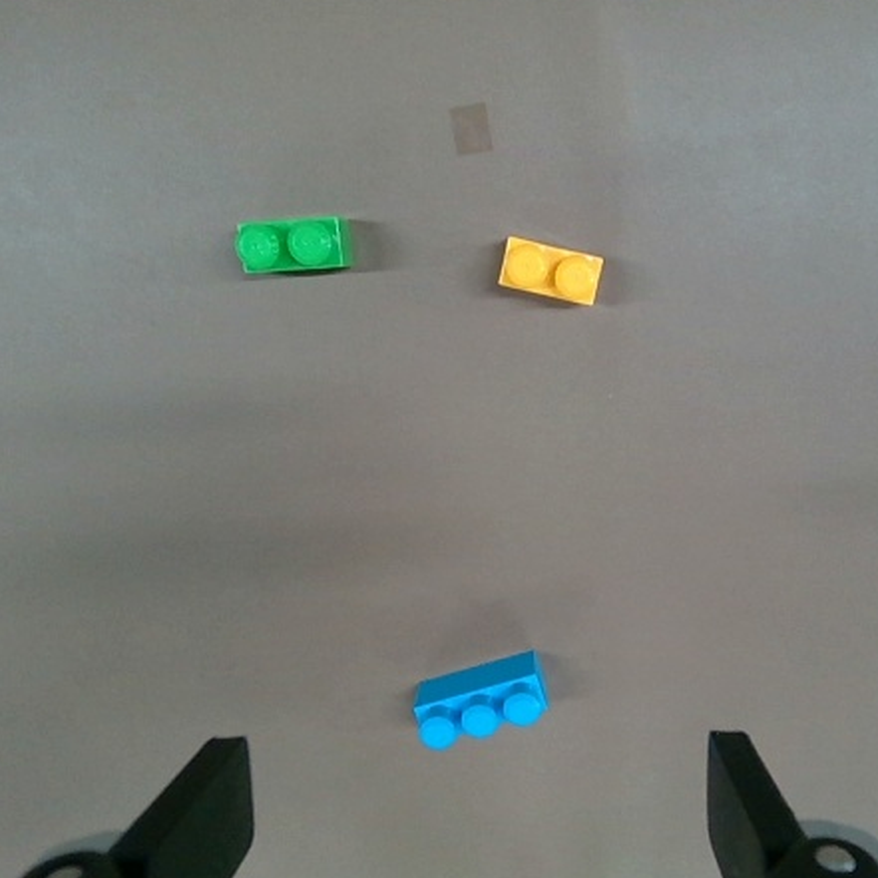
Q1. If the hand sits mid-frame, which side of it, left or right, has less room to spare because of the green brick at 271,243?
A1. Left.

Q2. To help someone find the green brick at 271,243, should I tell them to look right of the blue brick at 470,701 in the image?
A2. No.

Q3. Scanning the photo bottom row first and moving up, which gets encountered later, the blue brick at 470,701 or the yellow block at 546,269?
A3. The yellow block.

